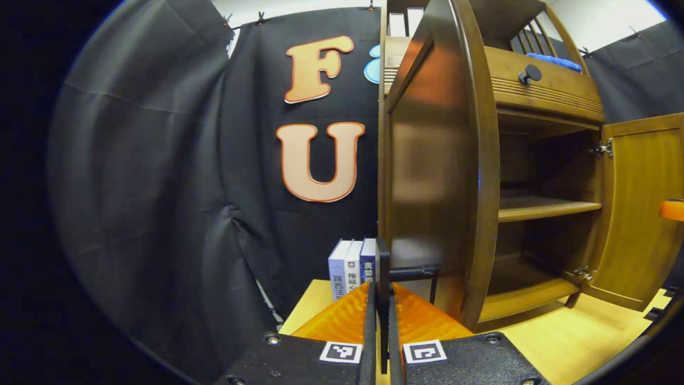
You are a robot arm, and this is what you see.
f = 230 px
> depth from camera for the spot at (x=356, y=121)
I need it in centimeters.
Its depth is about 74.1cm.
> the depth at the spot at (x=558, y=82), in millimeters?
Somewhere near 254mm.
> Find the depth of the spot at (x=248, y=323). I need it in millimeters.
About 758mm from the camera.
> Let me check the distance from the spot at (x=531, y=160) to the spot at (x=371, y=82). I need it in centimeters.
Somewhere around 66.0cm.
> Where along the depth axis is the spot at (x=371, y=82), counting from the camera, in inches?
The spot at (x=371, y=82) sits about 27.8in away.
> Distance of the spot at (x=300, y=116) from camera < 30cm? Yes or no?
No.
